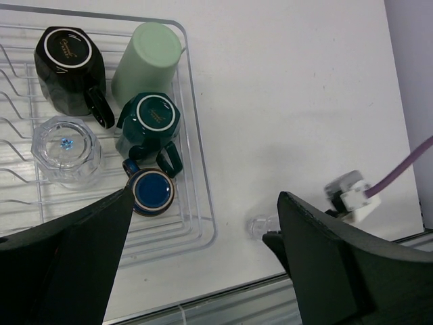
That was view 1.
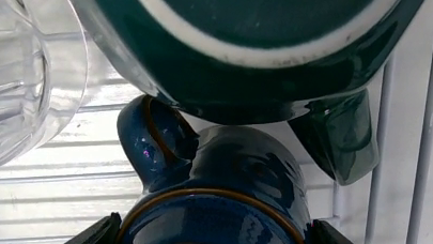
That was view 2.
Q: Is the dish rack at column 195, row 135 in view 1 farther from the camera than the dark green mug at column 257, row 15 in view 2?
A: yes
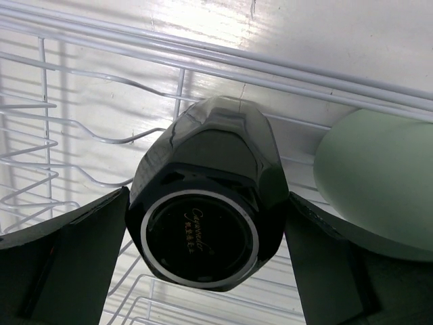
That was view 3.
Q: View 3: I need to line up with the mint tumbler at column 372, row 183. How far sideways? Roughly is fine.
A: right by 9 cm
